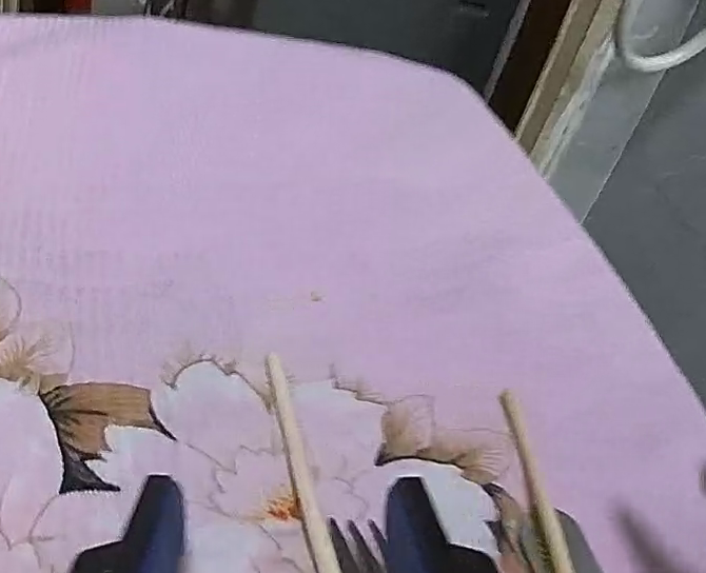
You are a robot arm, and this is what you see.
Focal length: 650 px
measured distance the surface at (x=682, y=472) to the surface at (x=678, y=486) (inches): 0.3
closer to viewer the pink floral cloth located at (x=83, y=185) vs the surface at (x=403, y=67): pink floral cloth located at (x=83, y=185)
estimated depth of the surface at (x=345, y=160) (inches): 11.3
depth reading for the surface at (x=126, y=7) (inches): 54.1
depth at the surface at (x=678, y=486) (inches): 8.0
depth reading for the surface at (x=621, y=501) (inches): 7.5
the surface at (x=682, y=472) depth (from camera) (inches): 8.3
